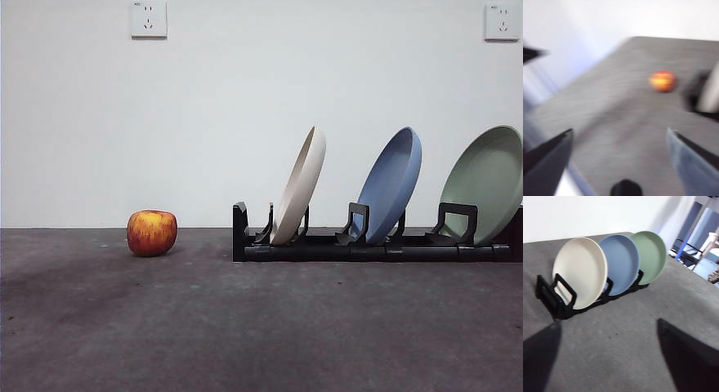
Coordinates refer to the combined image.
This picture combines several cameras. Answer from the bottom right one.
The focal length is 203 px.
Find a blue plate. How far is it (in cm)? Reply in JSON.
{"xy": [620, 263], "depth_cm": 65.2}
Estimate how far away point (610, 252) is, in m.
0.685
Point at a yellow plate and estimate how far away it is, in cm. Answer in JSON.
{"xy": [580, 272], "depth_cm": 59.1}
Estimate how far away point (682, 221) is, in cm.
153.6
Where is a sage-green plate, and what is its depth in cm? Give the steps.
Position in the image: (652, 255)
Opposite edges: (646, 231), (654, 279)
Size in the image = sqrt((654 - 646)^2 + (279 - 231)^2) = 49 px
True size: about 18.5 cm
Depth = focal length * true size / size in the image = 203 * 18.5 / 49 = 76.6 cm
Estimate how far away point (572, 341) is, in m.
0.497
